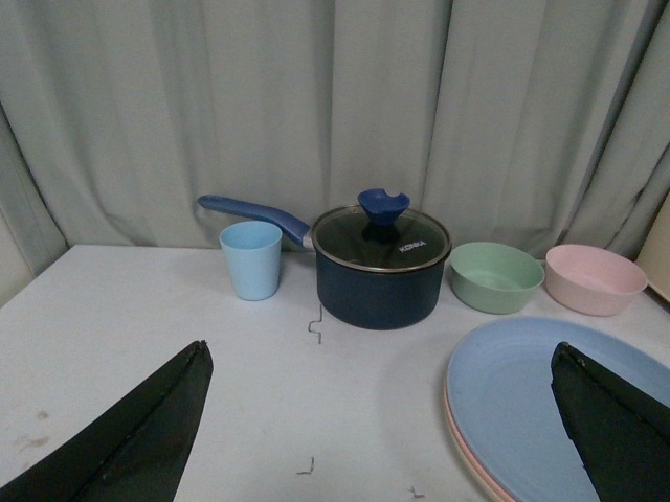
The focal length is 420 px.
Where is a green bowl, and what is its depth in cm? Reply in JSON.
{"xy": [496, 277], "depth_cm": 60.2}
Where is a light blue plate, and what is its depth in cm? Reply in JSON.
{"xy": [498, 371], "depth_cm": 43.4}
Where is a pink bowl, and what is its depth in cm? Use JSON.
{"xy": [603, 292], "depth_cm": 51.2}
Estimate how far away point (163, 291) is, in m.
0.563
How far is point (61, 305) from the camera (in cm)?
53.5
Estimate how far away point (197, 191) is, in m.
0.590
